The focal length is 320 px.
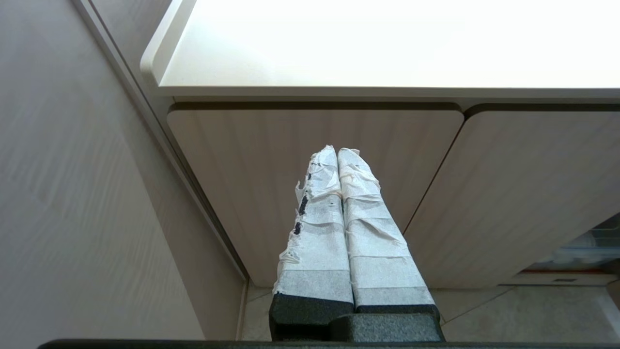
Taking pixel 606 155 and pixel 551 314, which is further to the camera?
pixel 551 314

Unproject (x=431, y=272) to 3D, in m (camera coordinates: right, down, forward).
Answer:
(0.370, 0.284, 0.956)

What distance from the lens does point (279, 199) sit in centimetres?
61.2

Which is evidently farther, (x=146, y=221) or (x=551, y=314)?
(x=551, y=314)

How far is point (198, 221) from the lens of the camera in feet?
2.284

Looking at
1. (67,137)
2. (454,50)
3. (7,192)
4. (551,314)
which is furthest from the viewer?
(551,314)

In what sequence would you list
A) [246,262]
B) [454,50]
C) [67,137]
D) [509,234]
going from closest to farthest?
[67,137]
[454,50]
[509,234]
[246,262]

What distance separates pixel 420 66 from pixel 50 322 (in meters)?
0.508

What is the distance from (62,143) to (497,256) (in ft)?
3.136

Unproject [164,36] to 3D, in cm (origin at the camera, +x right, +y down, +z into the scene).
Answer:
(-18.9, -18.4, 40.3)

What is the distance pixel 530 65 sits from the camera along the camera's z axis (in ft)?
1.353

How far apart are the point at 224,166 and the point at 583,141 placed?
21.70 inches

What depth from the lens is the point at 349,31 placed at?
0.456 meters

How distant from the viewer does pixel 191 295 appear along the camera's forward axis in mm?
660

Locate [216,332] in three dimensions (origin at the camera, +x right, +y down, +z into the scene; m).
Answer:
(-0.251, 0.409, 0.832)

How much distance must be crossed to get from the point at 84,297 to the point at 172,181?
249 mm

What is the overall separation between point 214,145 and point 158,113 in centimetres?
8.9

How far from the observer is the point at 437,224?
0.690 metres

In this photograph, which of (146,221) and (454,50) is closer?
(454,50)

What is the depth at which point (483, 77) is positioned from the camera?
397 mm

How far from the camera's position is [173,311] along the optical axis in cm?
57.9

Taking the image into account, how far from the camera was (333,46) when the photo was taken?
1.423 ft

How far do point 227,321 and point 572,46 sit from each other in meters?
1.000
